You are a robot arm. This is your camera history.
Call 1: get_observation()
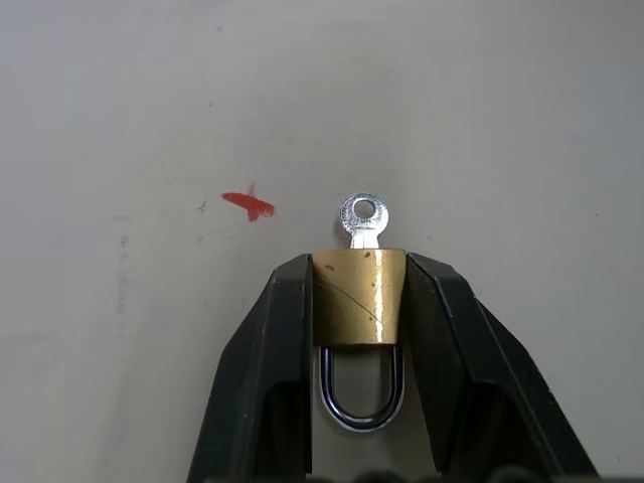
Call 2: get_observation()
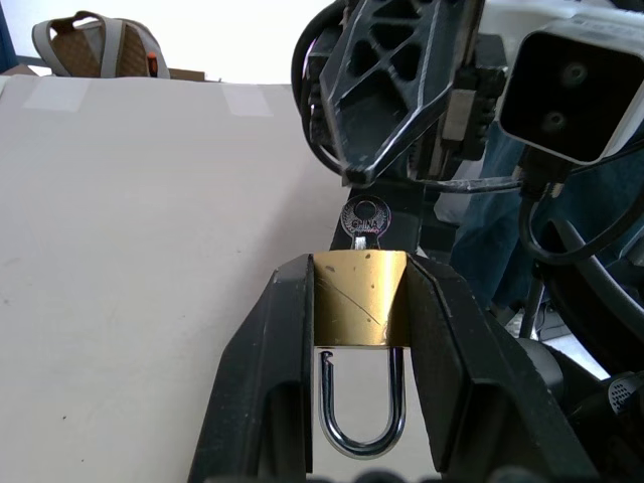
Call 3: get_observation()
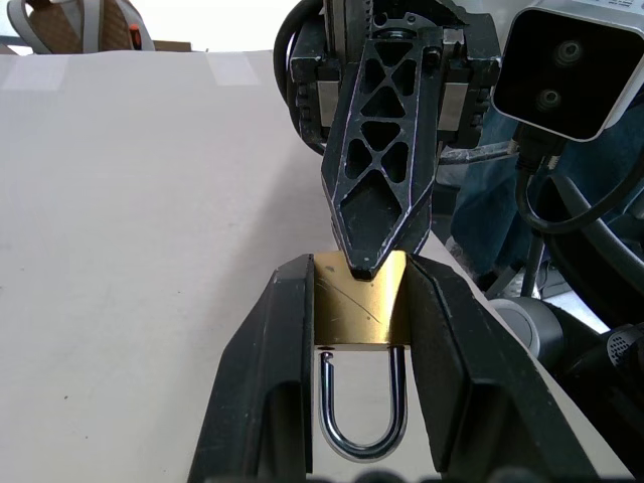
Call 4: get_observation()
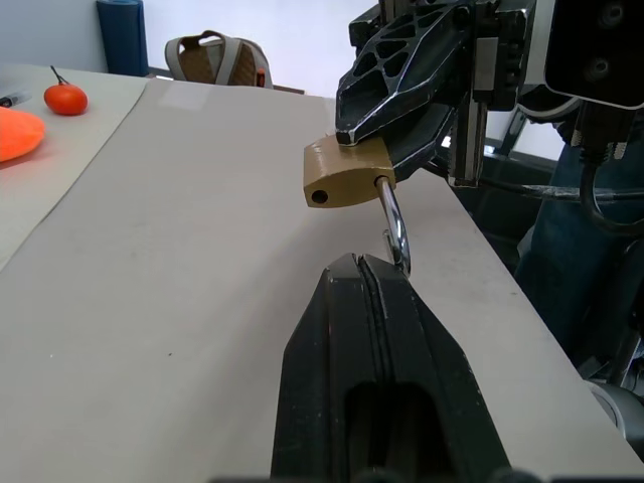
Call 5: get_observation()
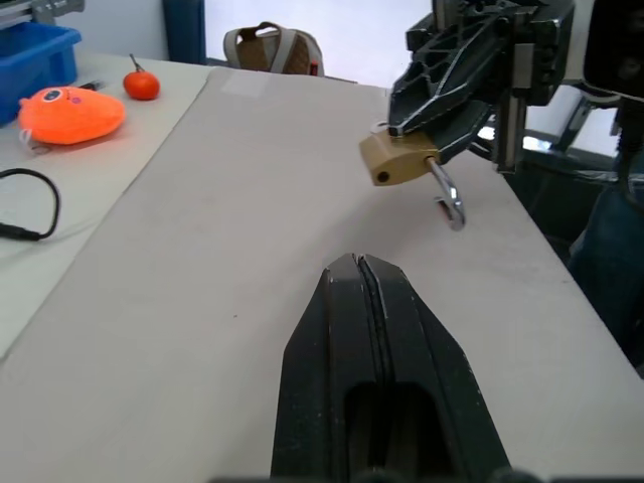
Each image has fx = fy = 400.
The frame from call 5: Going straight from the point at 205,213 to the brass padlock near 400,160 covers 9.2 in.
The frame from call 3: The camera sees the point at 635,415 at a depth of 12.2 in.
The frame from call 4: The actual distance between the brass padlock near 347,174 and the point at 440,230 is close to 11.4 in.
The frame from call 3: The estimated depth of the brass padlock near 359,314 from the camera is 3.4 in.
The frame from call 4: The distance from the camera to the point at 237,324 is 9.9 in.
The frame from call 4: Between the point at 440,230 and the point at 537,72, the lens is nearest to the point at 537,72.
